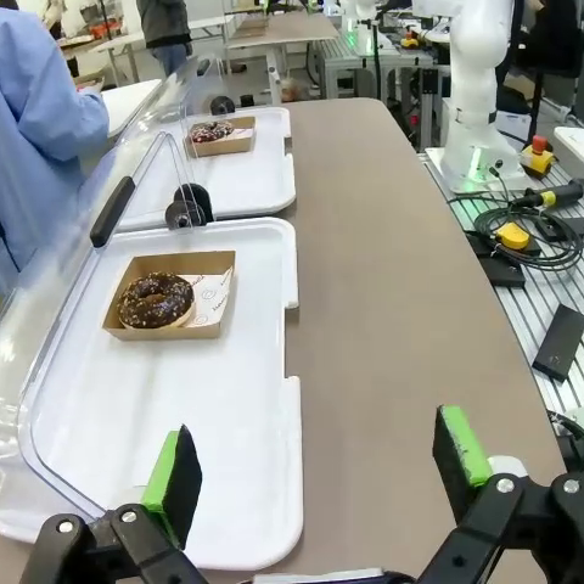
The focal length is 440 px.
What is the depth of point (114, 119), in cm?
117.6
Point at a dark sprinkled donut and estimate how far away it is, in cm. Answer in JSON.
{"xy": [214, 130], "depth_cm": 86.0}
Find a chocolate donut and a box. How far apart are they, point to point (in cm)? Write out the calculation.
Chocolate donut: at (157, 301), depth ≈ 50.2 cm
Box: at (211, 291), depth ≈ 54.2 cm
Offset in the image plane ≈ 5.9 cm
Depth offset = 54.2 - 50.2 = 4.0 cm
Total distance = √(offset in the image plane² + depth offset²) = √(5.9² + 4.0²) = 7.1 cm
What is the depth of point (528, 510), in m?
0.08
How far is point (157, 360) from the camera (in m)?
0.47
